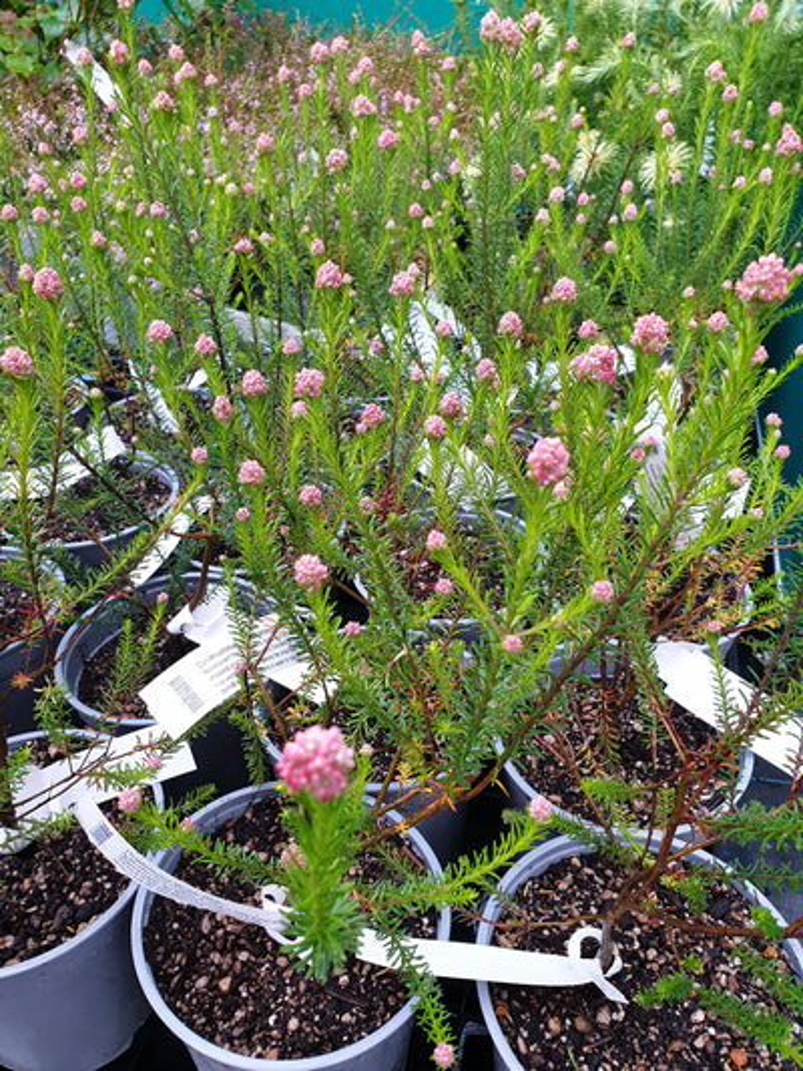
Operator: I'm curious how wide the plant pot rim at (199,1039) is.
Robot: ~14.0 centimeters.
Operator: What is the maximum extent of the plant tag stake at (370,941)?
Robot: ~27.4 centimeters.
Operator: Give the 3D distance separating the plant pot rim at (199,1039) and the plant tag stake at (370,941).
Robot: ~9.4 centimeters.
